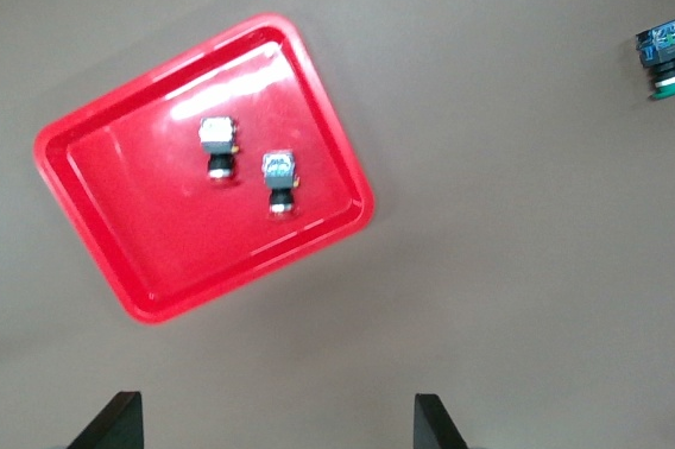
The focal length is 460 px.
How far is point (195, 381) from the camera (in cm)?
61.5
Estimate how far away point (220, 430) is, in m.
0.631
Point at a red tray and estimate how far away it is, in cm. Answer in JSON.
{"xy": [175, 239], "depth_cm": 57.1}
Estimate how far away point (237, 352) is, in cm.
60.6
